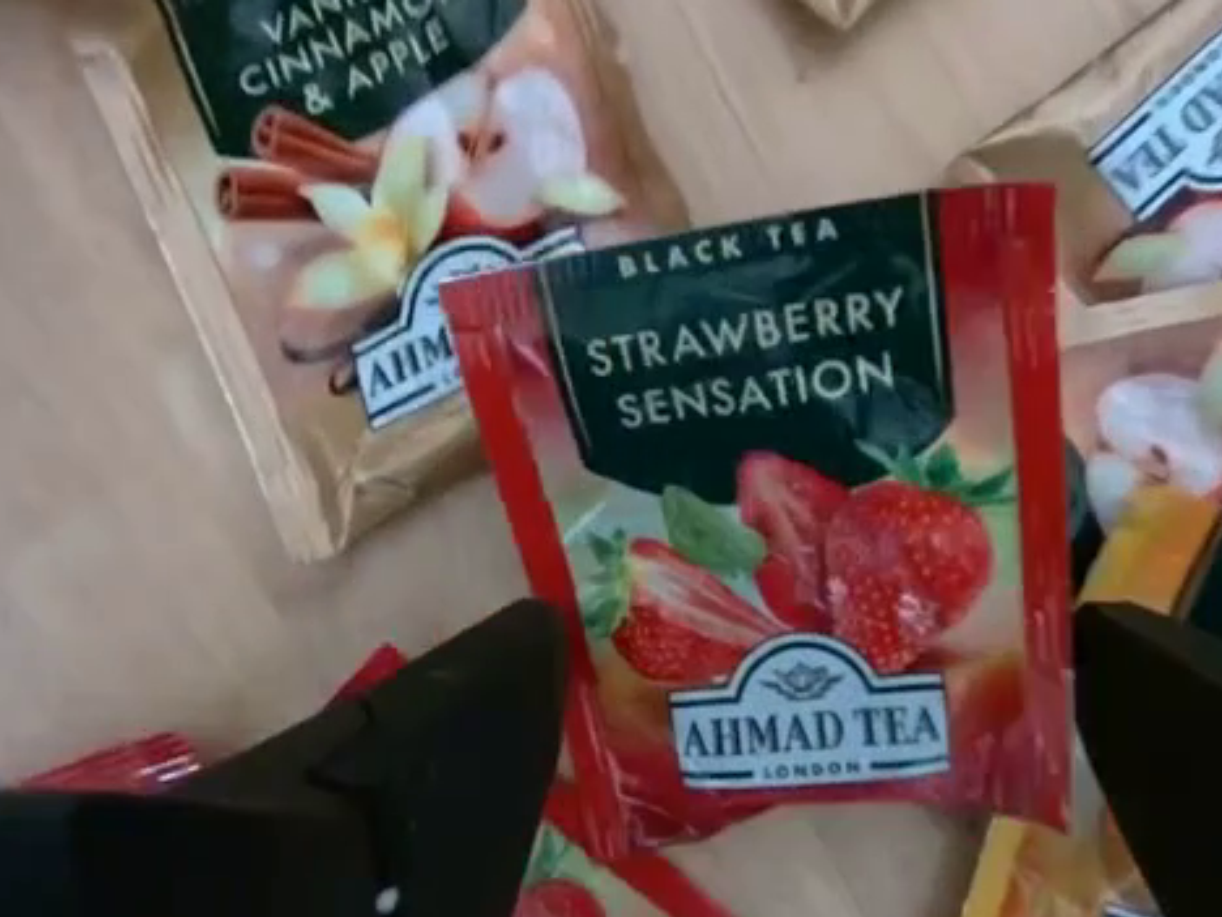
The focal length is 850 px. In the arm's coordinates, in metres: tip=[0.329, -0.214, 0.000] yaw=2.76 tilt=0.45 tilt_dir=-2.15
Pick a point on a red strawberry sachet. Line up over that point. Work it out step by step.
Red strawberry sachet: at (784, 523)
Where the gripper would land: (816, 620)
Gap right in the picture ≈ -0.007 m
Gap up in the picture ≈ 0.012 m
Picture right, in the arm's axes = (cos(yaw), sin(yaw)) = (cos(2.76), sin(2.76)) = (-0.928, 0.372)
Picture up, in the arm's axes = (-sin(yaw), cos(yaw)) = (-0.372, -0.928)
Move = gap right × picture right + gap up × picture up = -0.007 × (-0.928, 0.372) + 0.012 × (-0.372, -0.928) = (0.002, -0.014) m
Target = tip + move = (0.329, -0.214) + (0.002, -0.014) = (0.331, -0.228) m
Distance to move = √(0.002² + (-0.014)²) = 0.014 m
Already lined up (within 0.02 m)? 0.014 < 0.02, so yes
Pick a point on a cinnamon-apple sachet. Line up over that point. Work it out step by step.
Cinnamon-apple sachet: at (366, 212)
Where the gripper would land: (816, 620)
Gap right in the picture ≈ -0.057 m
Gap up in the picture ≈ 0.050 m
Picture right, in the arm's axes = (cos(yaw), sin(yaw)) = (cos(2.76), sin(2.76)) = (-0.928, 0.372)
Picture up, in the arm's axes = (-sin(yaw), cos(yaw)) = (-0.372, -0.928)
Move = gap right × picture right + gap up × picture up = -0.057 × (-0.928, 0.372) + 0.050 × (-0.372, -0.928) = (0.034, -0.068) m
Target = tip + move = (0.329, -0.214) + (0.034, -0.068) = (0.363, -0.282) m
Distance to move = √(0.034² + (-0.068)²) = 0.076 m
Already lined up (within 0.02 m)? 0.076 ≥ 0.02, so no
